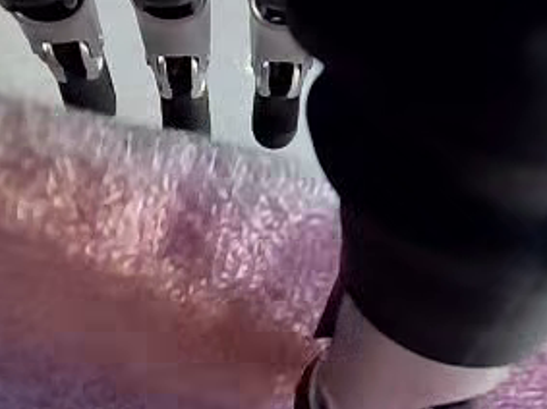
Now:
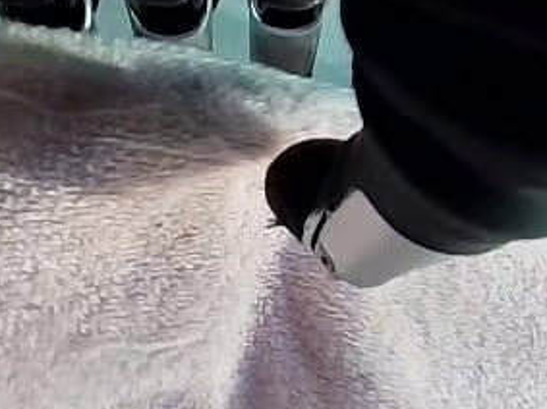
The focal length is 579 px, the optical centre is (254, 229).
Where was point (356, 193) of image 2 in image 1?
moved
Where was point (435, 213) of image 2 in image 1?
on the gripper
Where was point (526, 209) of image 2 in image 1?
on the gripper
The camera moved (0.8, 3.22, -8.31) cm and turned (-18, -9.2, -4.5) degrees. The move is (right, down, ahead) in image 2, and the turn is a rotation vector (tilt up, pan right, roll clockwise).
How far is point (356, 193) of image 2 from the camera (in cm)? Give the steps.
In image 1: it moved, so can't triangulate
Estimated depth ≈ 9.2 cm
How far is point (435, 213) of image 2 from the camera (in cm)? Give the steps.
In image 1: it moves with the camera, so can't triangulate
Estimated depth ≈ 7.3 cm
